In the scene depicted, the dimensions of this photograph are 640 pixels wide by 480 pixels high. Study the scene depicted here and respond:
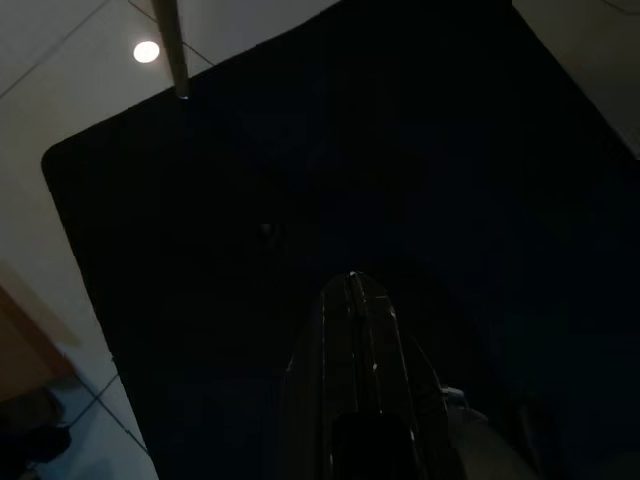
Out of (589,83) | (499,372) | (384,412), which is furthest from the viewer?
(589,83)

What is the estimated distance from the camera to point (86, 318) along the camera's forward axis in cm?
74.6

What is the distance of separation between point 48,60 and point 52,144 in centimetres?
22.0

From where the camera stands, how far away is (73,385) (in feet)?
2.36

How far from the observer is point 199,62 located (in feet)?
2.89

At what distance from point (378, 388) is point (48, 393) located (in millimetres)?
875

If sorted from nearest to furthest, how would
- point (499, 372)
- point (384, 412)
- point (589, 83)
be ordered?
point (384, 412) < point (499, 372) < point (589, 83)

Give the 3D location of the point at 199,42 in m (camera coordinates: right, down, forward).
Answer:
(-0.281, -0.419, 0.892)

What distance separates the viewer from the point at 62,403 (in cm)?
71.9

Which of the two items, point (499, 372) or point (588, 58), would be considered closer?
point (499, 372)

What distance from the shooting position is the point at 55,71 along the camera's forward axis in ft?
2.97

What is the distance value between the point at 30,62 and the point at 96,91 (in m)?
0.19

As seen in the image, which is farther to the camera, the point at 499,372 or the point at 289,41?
the point at 289,41

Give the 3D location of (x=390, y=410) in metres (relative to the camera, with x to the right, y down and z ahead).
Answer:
(0.011, 0.030, 0.067)

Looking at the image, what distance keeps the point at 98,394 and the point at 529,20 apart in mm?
1140

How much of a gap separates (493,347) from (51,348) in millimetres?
801

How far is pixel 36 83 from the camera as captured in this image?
35.40 inches

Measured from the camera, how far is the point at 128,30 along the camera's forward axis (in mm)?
922

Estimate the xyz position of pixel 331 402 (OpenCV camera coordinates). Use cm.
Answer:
(0.1, 3.0, 6.9)

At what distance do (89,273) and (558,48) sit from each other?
1.05 m

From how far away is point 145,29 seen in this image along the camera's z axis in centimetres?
92.1

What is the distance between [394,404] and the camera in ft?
0.22
